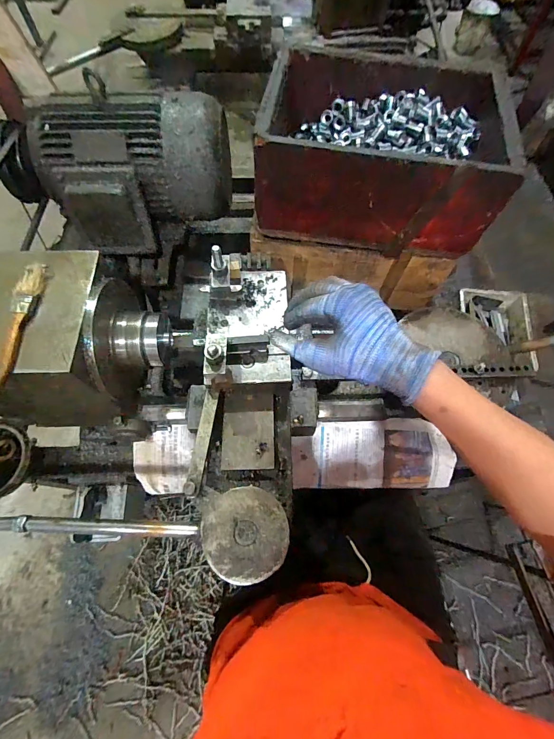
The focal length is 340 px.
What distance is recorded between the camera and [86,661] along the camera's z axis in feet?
3.425

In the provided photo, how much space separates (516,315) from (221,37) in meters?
1.010

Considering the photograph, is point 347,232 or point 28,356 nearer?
point 28,356

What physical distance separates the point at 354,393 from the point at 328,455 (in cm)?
12.1

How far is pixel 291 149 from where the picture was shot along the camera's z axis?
1.412 feet

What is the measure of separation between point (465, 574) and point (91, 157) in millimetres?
1513

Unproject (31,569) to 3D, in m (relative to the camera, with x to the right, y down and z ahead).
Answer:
(-0.828, 0.674, 1.139)

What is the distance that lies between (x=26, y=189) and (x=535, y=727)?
0.879 meters

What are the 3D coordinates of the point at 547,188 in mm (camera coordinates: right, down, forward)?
(1535, -1027, 1919)

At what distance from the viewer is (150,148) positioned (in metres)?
0.521

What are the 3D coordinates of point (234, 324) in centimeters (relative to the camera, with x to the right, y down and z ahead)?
(-6.0, -6.3, 46.8)

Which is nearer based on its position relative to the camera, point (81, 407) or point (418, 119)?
point (81, 407)

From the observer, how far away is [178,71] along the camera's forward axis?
1.031 metres

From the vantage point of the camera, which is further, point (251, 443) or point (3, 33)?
point (3, 33)

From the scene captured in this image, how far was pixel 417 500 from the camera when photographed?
1199mm

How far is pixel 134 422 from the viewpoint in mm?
481

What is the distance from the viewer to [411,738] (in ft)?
0.622

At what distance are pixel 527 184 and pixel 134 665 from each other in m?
2.952

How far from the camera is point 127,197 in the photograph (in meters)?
0.512

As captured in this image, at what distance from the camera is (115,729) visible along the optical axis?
981 millimetres

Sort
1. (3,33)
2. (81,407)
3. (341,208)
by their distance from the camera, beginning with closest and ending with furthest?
(81,407) → (341,208) → (3,33)

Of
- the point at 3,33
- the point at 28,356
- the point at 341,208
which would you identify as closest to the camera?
the point at 28,356

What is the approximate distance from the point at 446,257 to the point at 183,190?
45.1cm
